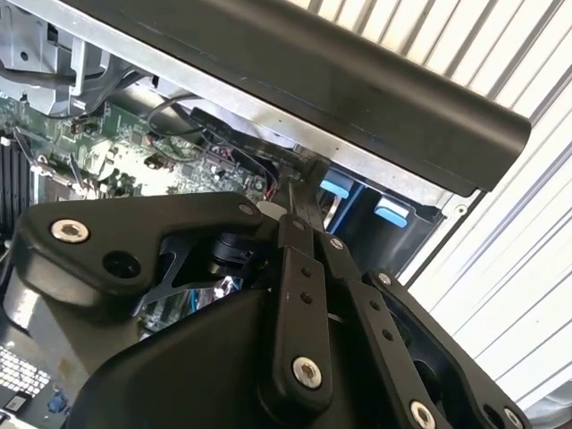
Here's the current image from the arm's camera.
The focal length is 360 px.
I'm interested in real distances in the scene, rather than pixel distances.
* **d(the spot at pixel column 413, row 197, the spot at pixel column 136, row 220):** 119 mm
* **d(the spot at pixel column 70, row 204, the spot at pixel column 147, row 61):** 103 mm
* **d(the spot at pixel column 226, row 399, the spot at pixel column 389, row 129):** 122 mm
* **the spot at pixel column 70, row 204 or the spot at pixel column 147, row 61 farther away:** the spot at pixel column 147, row 61
